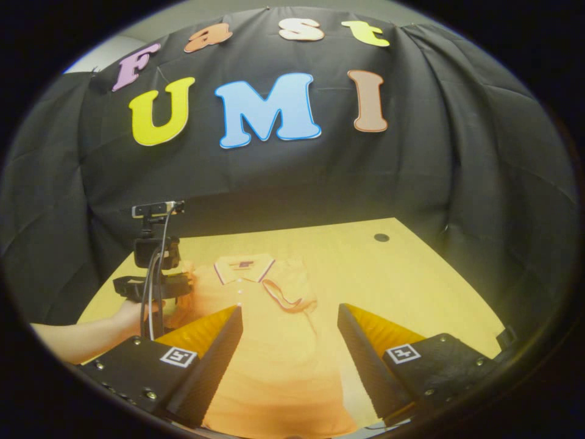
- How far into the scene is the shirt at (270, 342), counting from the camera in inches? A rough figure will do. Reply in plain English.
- Relative to the camera, the shirt at (270, 342) sits at a depth of 11 inches.
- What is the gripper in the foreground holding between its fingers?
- Nothing, it's open
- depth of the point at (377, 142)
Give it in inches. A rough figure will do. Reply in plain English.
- Judging by eye, the point at (377, 142) is 24 inches from the camera.
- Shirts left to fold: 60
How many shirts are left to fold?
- 60 shirts
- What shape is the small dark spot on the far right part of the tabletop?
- Round or oval
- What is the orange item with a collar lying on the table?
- It is a short-sleeved polo shirt.
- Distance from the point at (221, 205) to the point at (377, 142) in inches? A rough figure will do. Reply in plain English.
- The point at (377, 142) and the point at (221, 205) sit about 25 inches from each other.
